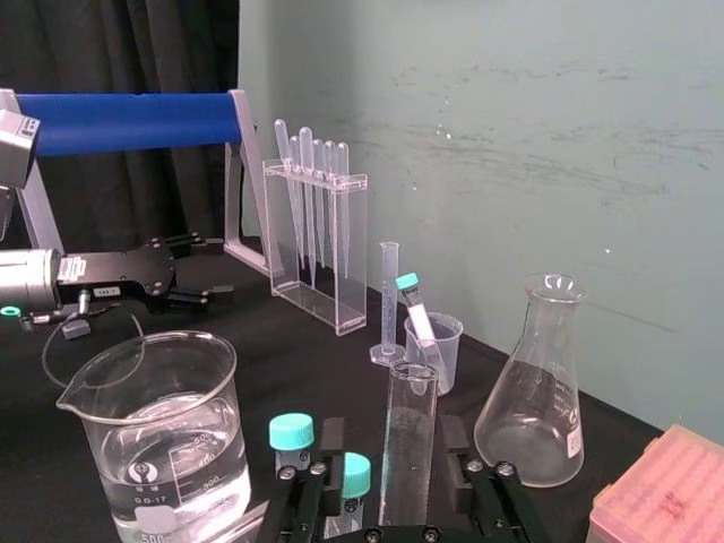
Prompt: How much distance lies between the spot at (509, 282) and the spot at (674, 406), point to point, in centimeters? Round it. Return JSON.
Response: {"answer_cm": 30}

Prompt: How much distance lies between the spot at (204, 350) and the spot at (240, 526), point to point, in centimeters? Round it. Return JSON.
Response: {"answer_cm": 12}

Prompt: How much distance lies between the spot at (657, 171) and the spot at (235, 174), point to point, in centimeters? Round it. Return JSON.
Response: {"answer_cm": 61}

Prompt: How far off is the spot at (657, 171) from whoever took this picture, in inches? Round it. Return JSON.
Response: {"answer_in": 22}

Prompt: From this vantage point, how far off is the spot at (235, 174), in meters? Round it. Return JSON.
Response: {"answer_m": 0.73}

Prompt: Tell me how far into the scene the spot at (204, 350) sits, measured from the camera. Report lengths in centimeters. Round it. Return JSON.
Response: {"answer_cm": 31}

